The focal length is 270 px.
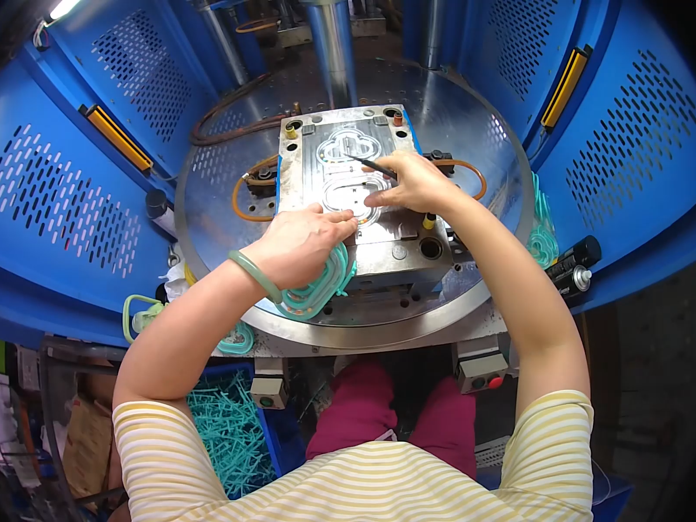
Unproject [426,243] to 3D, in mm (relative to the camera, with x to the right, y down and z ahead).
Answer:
(112, -25, 368)

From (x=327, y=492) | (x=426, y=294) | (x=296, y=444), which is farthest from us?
(x=296, y=444)

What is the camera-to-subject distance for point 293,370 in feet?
3.684

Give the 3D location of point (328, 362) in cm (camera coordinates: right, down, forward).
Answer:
(-8.0, 43.6, 108.7)

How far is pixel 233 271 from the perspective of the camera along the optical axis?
232 mm

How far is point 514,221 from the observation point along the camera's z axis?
1.814 ft

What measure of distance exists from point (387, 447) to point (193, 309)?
29.3 cm

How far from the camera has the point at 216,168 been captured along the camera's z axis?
0.693m

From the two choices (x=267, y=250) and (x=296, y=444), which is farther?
(x=296, y=444)

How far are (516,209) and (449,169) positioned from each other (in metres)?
0.200

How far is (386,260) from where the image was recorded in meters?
0.364

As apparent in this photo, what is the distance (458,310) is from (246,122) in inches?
32.86

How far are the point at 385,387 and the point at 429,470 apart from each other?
1.332 feet

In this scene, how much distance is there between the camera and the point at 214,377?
88.7 cm

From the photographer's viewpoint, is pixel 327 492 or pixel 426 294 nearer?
pixel 327 492

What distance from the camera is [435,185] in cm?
29.2

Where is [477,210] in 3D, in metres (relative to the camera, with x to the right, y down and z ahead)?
(0.146, -0.058, 0.272)

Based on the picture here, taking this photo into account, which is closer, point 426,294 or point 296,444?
point 426,294

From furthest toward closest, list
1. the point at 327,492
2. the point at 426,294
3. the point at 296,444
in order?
the point at 296,444 → the point at 426,294 → the point at 327,492

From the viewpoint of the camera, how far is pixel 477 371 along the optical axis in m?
0.570

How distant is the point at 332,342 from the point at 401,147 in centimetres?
40.4

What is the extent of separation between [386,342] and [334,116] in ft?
1.556

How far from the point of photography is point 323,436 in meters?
0.525
